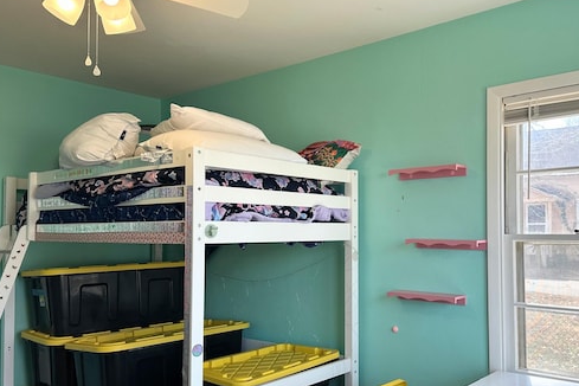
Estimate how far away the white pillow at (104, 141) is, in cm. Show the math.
Edge pixels: (59, 145), (140, 132)
Physical span ≈ 39.5 cm
Apparent span = sqrt((140 - 59)^2 + (145 - 132)^2) = 82 px
Focal length ≈ 520 px
Depth = focal length * physical span / apparent span = 520 * 39.5 / 82 = 250.5 cm
